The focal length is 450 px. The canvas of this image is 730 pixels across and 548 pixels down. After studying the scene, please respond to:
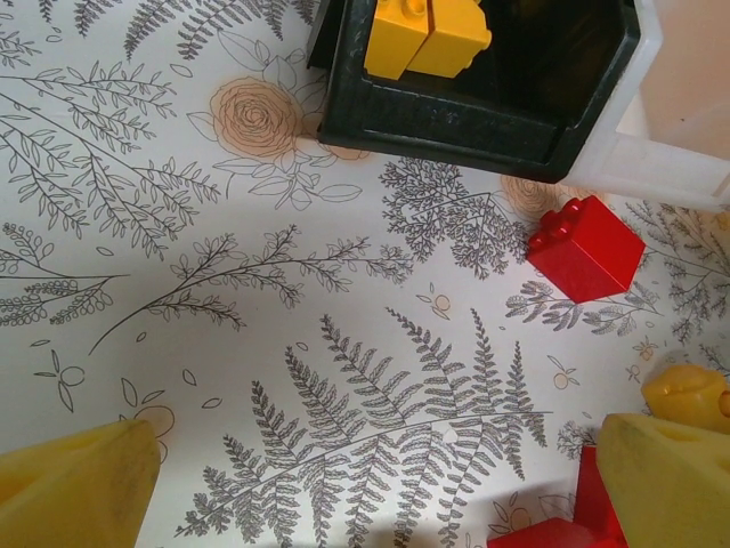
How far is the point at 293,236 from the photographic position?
0.613 ft

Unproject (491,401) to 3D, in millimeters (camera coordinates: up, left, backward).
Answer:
(-57, -55, -201)

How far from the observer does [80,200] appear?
0.161 meters

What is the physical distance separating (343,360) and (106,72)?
0.150m

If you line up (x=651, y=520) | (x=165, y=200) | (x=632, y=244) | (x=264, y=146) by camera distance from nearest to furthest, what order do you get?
(x=651, y=520)
(x=165, y=200)
(x=264, y=146)
(x=632, y=244)

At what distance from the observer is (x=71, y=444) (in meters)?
0.079

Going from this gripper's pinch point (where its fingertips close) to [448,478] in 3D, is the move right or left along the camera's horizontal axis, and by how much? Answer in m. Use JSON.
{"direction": "right", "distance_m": 0.032}

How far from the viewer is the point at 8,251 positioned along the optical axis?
0.149 meters

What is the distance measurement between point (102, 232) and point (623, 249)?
0.737 feet

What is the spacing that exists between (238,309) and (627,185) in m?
0.197

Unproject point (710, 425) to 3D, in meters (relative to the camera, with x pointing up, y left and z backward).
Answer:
(-0.073, -0.166, -0.214)

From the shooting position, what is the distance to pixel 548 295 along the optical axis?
22.8 cm

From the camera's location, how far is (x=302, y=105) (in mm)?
204

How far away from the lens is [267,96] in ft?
0.653

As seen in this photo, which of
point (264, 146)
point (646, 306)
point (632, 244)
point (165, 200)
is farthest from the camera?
point (646, 306)

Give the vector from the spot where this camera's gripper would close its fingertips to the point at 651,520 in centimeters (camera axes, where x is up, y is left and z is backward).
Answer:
(-0.9, -4.8, 1.6)

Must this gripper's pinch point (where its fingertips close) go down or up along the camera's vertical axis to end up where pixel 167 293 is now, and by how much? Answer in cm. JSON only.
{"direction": "up", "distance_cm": 2.7}

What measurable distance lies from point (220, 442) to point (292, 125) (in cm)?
13.5

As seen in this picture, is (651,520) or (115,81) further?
(115,81)

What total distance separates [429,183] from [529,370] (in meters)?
0.103

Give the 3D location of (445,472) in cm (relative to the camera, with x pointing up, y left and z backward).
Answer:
(-8.2, -3.2, -18.5)

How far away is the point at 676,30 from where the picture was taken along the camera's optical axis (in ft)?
0.918

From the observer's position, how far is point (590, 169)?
21.0cm

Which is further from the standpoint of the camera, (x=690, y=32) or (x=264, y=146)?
(x=690, y=32)

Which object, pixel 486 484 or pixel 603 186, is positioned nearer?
pixel 486 484

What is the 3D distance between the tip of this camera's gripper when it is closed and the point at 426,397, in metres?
0.101

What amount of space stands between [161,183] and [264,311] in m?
0.064
